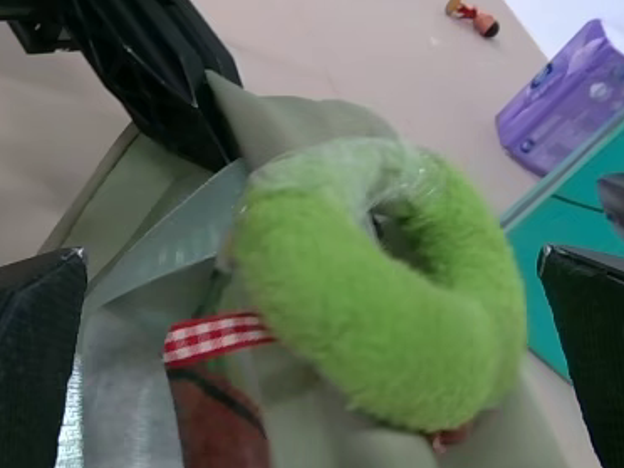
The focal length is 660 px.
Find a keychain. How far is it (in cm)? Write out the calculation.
Location: (384, 280)
Edges: (288, 152), (489, 406)
Apparent size = sqrt((489 - 288)^2 + (406 - 152)^2) = 324 px
Physical size ≈ 5.9 cm
Depth = focal length * physical size / apparent size = 660 * 5.9 / 324 = 12.0 cm
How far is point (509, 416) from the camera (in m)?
0.12
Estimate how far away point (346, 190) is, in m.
0.12
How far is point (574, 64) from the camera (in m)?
0.51
